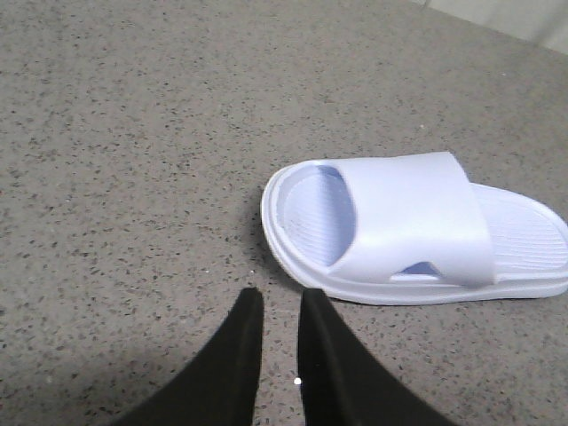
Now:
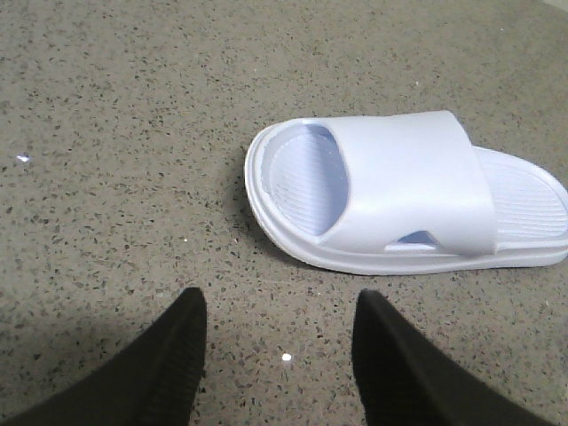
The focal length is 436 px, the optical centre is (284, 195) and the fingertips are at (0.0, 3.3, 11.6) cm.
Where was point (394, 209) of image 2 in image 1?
[398, 242]
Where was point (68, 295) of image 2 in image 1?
[103, 320]
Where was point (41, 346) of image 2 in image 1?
[78, 366]
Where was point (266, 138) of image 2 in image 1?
[281, 179]
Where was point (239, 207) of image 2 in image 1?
[255, 241]
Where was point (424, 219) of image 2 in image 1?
[426, 251]
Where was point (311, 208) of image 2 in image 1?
[322, 241]
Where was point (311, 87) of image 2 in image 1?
[322, 132]
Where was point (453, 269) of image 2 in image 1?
[458, 300]
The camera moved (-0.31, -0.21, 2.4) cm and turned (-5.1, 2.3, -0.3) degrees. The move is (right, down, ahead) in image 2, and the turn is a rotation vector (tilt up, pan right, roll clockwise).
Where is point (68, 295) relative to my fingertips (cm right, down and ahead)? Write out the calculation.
Same point in image 1: (103, 320)
Lens distortion: small
Corrected for the turn = (103, 320) rotated by (5.1, -2.3, 0.3) degrees = (86, 280)
Disparity in x = 86 - 68 = 18 px
Pixels from centre = 86 - 284 = -198 px
Depth = (focal length · move right - pixels from centre · move ahead) / disparity = (436 · (-0.31) - (-198) · 2.4) / 18 = (-135.16 - (-475.2)) / 18 = 340.04 / 18 = 18.9 cm
Right of the camera ≈ -9.2 cm
Down from the camera ≈ 4.3 cm
Offset = (right, down, depth) - fingertips = (-9.2, 4.3, 18.9) - (0.0, 3.3, 11.6) = (-9.2, 1.0, 7.3) cm
Between the fingers? no
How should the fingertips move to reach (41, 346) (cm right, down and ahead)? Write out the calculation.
Same point in image 1: (78, 366)
Lens distortion: small
Corrected for the turn = (78, 366) rotated by (5.1, -2.3, 0.3) degrees = (62, 324)
Disparity in y = 324 - 346 = -22 px
Pixels from centre = 324 - 195 = 129 px
Depth = (focal length · move down - pixels from centre · move ahead) / disparity = (436 · (-0.21) - 129 · 2.4) / (-22) = (-91.56 - 309.6) / (-22) = -401.16 / (-22) = 18.2 cm
Right of the camera = (x - centre x) · depth / focal length = (41 - 284) · 18.2 / 436 = -10.1 cm
Down from the camera = (y - centre y) · depth / focal length = (346 - 195) · 18.2 / 436 = 6.3 cm
Offset = (right, down, depth) - fingertips = (-10.1, 6.3, 18.2) - (0.0, 3.3, 11.6) = (-10.1, 3.0, 6.6) cm
Between the fingers? no
